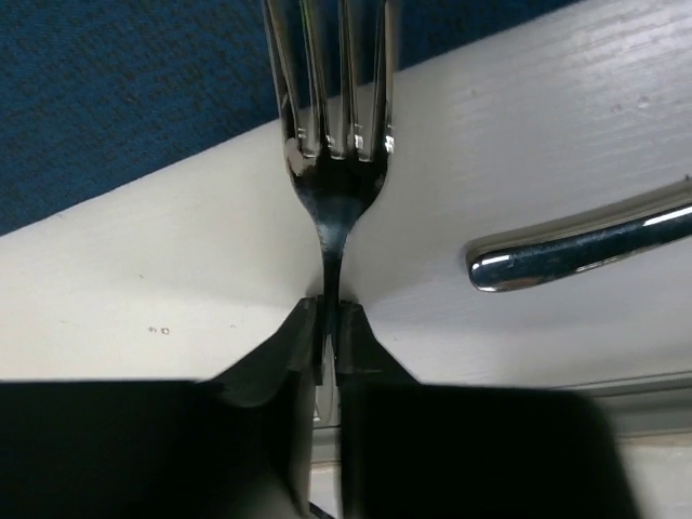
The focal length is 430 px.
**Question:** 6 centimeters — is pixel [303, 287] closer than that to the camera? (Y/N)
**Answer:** N

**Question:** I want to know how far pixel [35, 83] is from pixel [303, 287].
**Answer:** roughly 8.9 centimeters

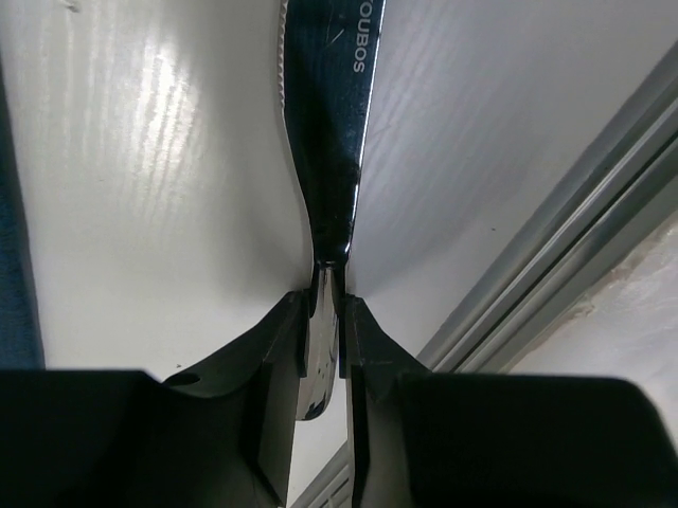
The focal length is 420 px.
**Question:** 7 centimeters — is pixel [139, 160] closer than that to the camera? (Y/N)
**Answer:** N

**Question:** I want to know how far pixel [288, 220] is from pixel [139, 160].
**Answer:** roughly 4.3 centimeters

